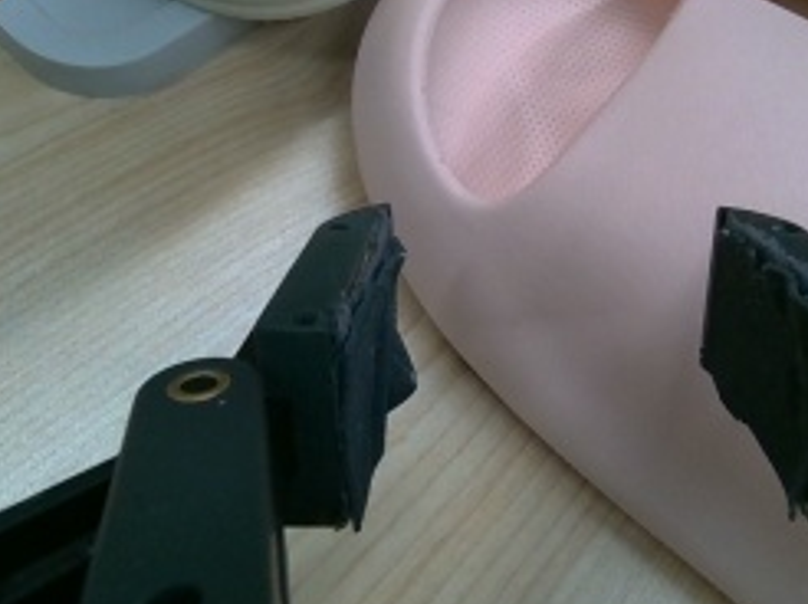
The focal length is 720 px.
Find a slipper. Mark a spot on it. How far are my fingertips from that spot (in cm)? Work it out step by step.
Where the fingertips would meet: at (546, 265), depth ≈ 11.2 cm
Slipper: at (520, 18), depth ≈ 17.6 cm
Ahead = object depth - fingertip depth = 17.6 - 11.2 = 6.4 cm
Right of the fingertips ≈ -0.1 cm
Down from the fingertips ≈ -6.0 cm
Total distance = √(ahead² + right² + down²) = √(6.4² + (-0.1)² + (-6.0)²) = 8.8 cm
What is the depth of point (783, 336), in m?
0.084
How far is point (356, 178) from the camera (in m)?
0.179
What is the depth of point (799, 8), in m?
0.250
